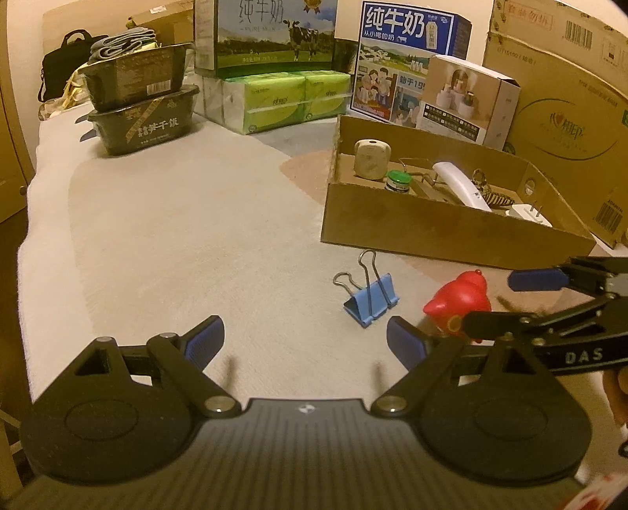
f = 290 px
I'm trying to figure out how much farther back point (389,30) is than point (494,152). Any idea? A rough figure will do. by 8 centimetres
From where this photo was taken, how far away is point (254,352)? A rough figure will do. It's roughly 19 centimetres from the lens.
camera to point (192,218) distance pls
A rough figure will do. Approximately 29 centimetres.
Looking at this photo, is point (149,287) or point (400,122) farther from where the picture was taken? It's point (400,122).
